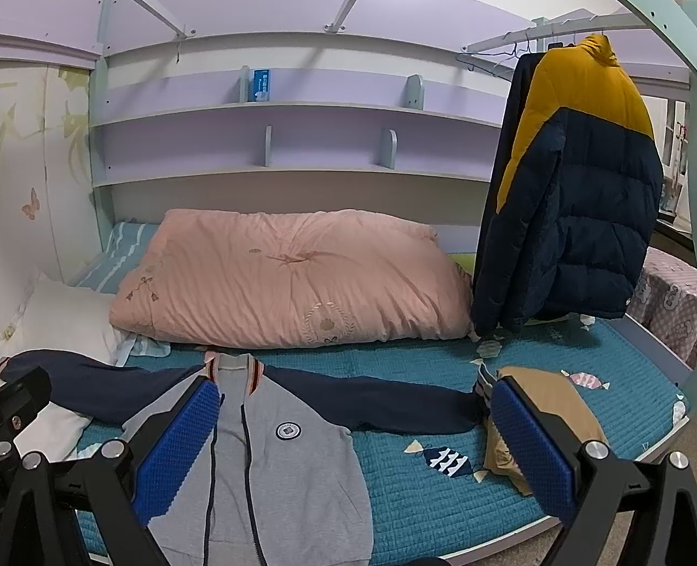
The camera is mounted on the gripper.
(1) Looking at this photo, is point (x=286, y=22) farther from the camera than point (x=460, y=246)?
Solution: no
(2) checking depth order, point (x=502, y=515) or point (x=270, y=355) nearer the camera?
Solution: point (x=502, y=515)
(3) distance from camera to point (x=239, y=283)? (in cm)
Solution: roughly 67.3 centimetres
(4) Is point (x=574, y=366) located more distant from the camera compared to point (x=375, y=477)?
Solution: yes
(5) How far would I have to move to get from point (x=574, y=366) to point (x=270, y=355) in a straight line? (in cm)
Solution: roughly 72.9 centimetres
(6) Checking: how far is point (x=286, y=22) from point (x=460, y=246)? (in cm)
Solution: roughly 104.0 centimetres
